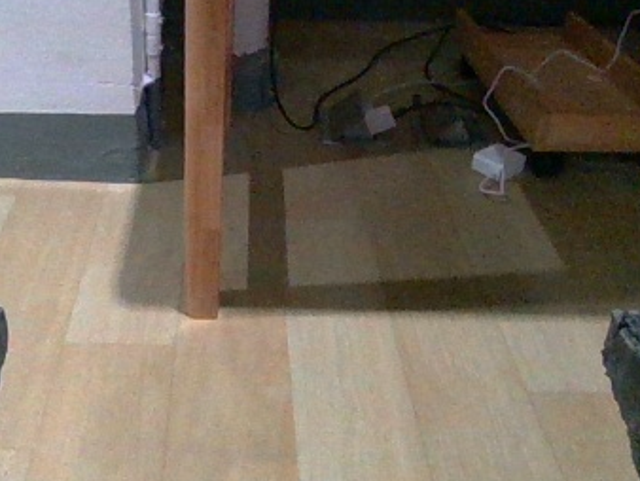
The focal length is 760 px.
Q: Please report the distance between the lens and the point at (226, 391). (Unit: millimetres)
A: In this image, the depth of the point at (226, 391) is roughly 775 millimetres.
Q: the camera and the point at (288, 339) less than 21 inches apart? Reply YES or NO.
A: NO
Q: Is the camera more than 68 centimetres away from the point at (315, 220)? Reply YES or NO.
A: YES
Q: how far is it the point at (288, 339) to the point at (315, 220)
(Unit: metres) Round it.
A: Taking depth into account, the point at (288, 339) and the point at (315, 220) are 0.22 metres apart.
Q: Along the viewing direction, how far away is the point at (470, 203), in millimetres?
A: The z-distance from the camera to the point at (470, 203) is 1091 millimetres.
